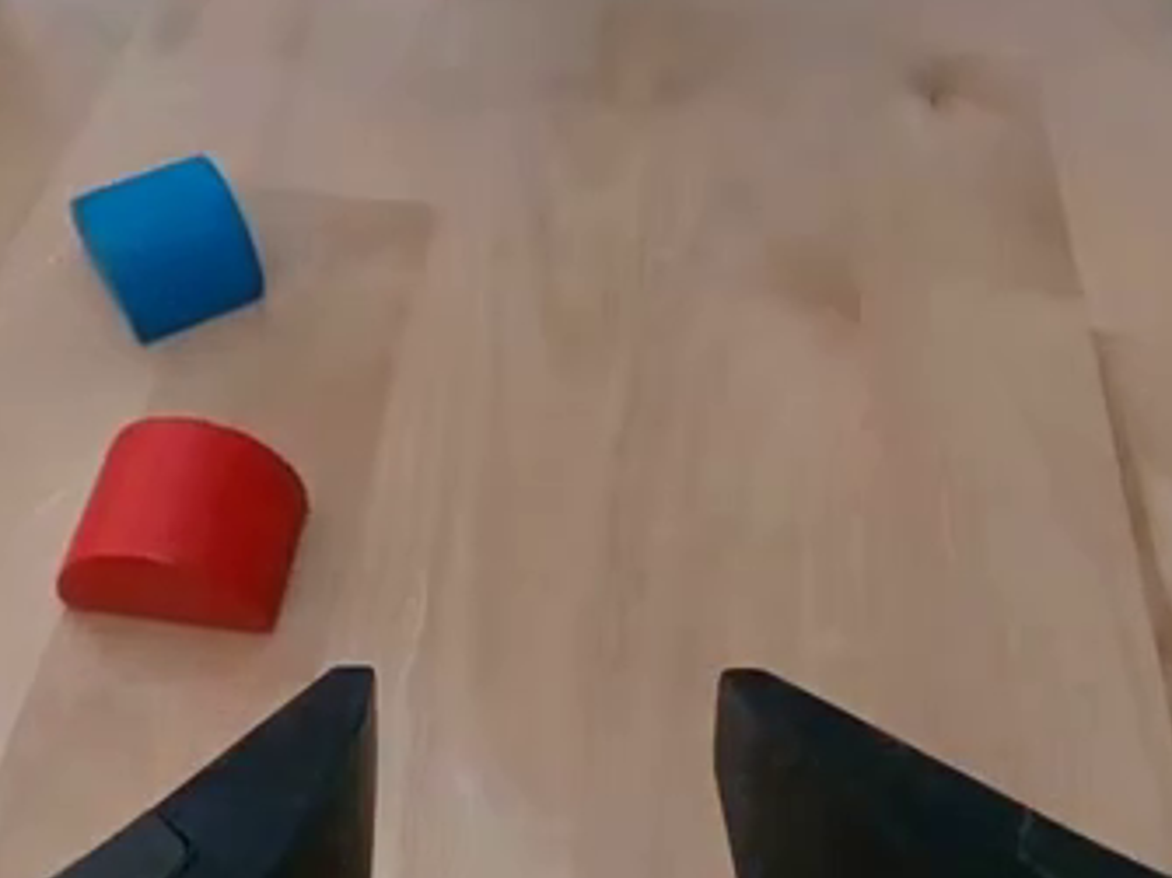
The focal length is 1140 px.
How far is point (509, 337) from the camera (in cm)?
23.6
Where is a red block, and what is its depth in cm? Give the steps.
Position in the image: (190, 529)
Opposite edges: (91, 500), (293, 557)
Span in the image = √((293 - 91)² + (557 - 500)²) = 210 px
Real span ≈ 3.6 cm
Depth = focal length · real span / span in the image = 1140 · 3.6 / 210 = 19.5 cm
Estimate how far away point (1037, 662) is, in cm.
19.0
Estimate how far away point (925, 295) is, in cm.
24.0
